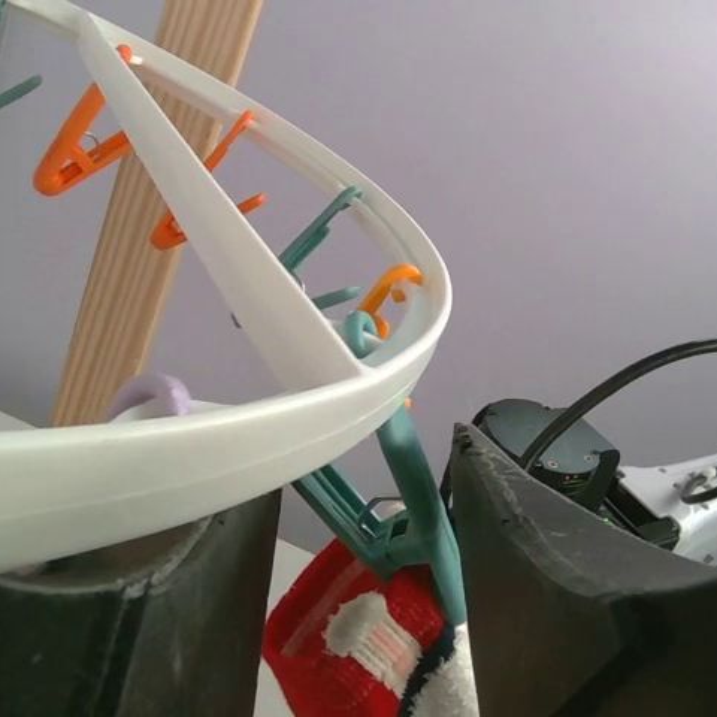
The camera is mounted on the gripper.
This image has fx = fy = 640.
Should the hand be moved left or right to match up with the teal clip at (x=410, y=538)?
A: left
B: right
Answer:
B
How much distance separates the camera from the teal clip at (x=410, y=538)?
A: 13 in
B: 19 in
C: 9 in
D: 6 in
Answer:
D
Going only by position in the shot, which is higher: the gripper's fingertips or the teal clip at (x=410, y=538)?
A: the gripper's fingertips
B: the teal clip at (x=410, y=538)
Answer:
A
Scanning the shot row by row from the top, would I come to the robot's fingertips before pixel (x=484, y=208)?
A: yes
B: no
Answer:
B
